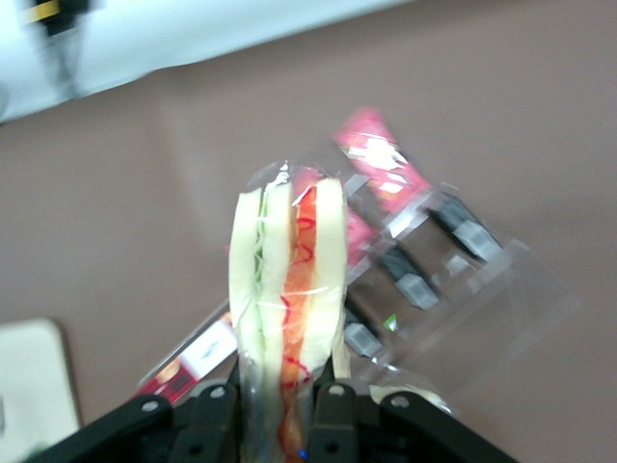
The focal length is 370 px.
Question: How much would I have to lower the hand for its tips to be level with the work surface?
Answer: Approximately 37.7 cm.

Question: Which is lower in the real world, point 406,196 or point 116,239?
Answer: Point 116,239.

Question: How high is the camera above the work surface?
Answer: Approximately 52.5 cm.

